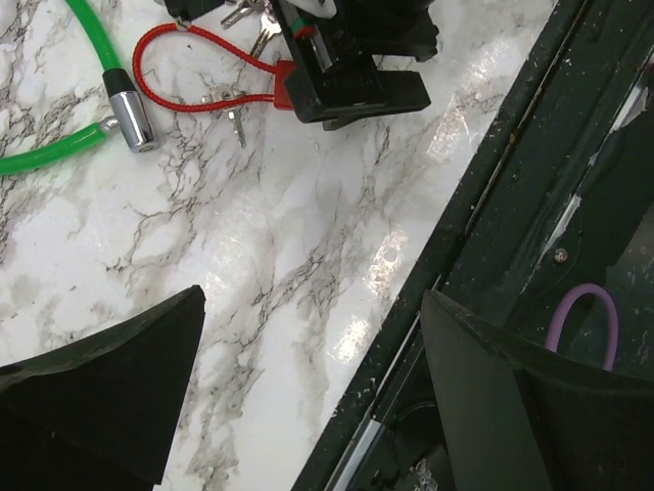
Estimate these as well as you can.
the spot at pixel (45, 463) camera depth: 3 in
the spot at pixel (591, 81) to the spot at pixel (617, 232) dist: 5 in
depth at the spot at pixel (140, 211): 12 in
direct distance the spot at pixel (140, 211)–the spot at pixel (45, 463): 11 in
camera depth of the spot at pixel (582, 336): 13 in
